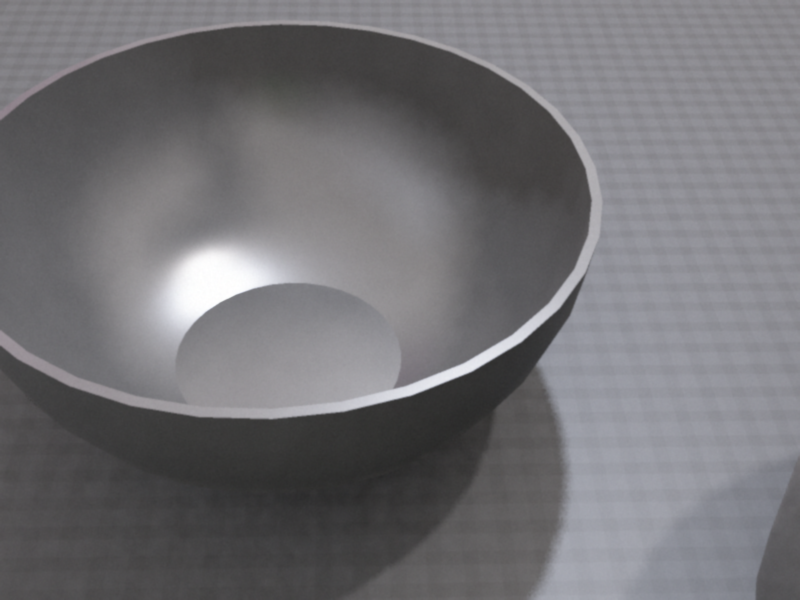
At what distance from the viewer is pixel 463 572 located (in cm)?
30.5

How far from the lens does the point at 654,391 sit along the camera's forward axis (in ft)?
1.176

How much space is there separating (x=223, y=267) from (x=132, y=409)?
0.487ft

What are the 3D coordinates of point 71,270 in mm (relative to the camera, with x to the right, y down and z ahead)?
(-108, -10, 353)

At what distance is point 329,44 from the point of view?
38.1cm

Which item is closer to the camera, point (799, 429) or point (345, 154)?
point (799, 429)

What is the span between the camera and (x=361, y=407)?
24.5 cm

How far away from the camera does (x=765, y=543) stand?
31.4 cm

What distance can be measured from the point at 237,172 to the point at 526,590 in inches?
7.28

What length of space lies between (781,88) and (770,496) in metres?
0.247

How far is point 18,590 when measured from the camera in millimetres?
297

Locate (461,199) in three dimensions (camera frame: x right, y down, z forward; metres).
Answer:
(0.022, -0.035, 0.378)

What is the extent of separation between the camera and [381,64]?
0.381m

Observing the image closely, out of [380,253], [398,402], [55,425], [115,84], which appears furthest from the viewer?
[380,253]

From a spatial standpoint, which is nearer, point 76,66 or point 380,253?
point 76,66

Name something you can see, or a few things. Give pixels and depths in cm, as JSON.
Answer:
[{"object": "bowl", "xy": [284, 249], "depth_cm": 39.6}]

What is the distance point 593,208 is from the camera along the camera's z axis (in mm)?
303

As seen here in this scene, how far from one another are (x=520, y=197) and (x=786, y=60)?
23.7 centimetres
